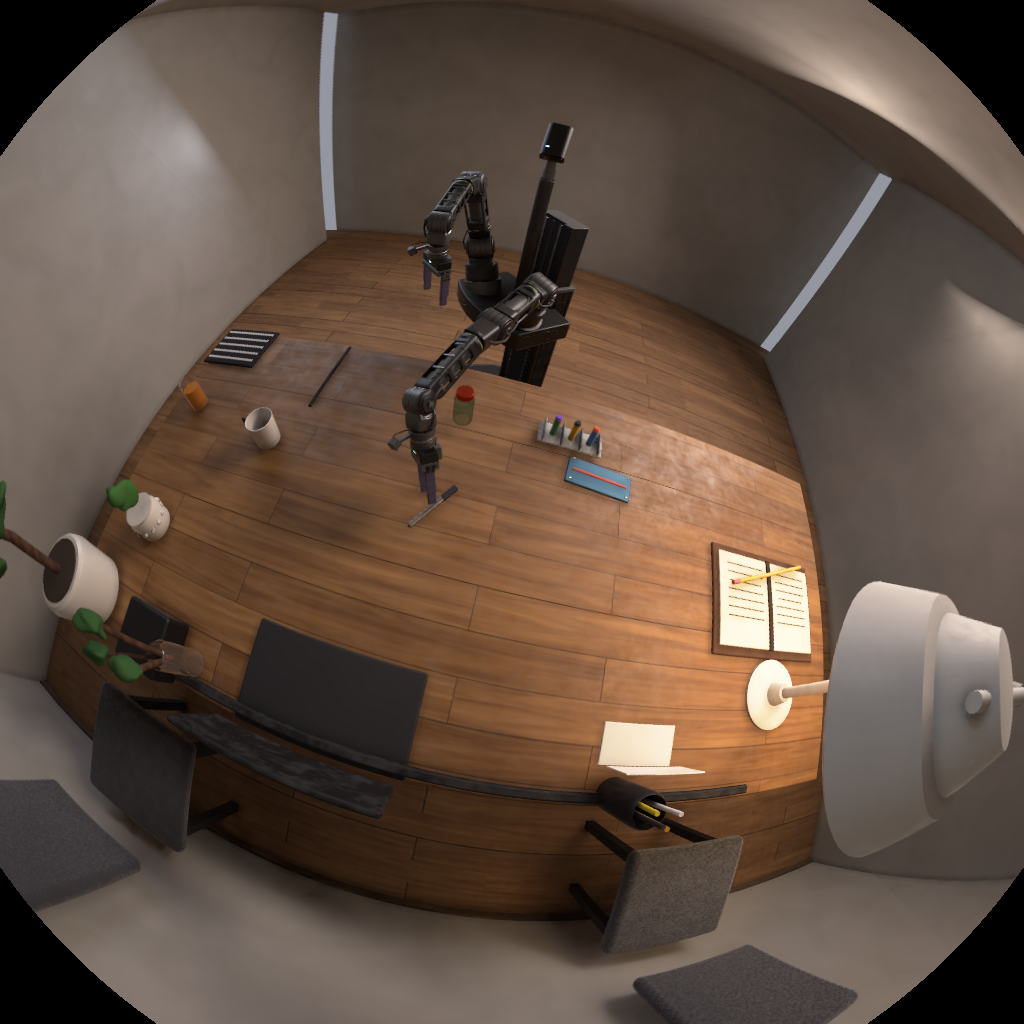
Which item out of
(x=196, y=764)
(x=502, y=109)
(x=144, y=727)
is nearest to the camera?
(x=144, y=727)

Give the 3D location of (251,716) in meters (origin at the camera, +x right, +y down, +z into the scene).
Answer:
(-0.618, 0.485, 0.647)

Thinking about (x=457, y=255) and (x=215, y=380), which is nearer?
(x=215, y=380)

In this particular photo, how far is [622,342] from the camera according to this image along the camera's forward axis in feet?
9.237

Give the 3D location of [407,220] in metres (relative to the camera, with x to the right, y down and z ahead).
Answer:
(-1.123, -3.132, 3.078)

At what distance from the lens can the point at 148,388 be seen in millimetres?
1617

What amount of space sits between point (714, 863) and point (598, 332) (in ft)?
11.256

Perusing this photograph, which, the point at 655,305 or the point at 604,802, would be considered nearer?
the point at 604,802

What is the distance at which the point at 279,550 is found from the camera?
34.93 inches

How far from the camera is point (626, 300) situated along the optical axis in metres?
3.209

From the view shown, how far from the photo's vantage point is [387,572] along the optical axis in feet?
3.032

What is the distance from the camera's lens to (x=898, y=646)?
9.89 inches

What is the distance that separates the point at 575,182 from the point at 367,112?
2.199 meters

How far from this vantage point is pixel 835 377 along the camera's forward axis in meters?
2.259

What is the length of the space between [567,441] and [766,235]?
360.4 centimetres

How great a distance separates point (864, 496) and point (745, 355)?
6.943 ft

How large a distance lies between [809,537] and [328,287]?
148.73 inches

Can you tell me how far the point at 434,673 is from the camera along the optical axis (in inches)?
32.82

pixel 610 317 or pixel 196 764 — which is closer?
pixel 196 764

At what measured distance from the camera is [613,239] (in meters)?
2.973

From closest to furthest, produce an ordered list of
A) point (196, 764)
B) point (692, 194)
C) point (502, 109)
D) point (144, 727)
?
point (144, 727) < point (196, 764) < point (502, 109) < point (692, 194)

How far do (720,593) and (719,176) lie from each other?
12.003ft

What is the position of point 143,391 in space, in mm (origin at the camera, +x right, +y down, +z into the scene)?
(-2508, -820, 1578)
